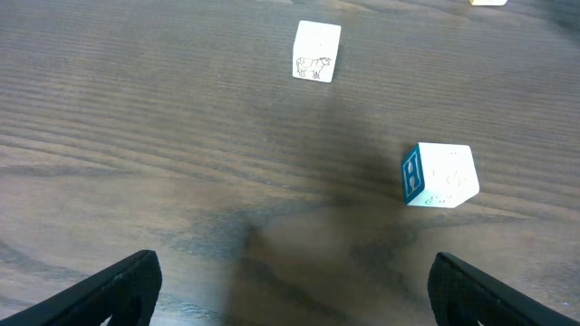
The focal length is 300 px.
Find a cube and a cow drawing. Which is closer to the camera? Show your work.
Cube: at (438, 167), depth ≈ 16.5 cm
Cow drawing: at (306, 64), depth ≈ 21.4 cm
Compare the depths: 16.5 < 21.4
Closer to the camera: cube
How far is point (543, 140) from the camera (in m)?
0.21
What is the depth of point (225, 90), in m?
0.22
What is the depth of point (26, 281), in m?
0.17
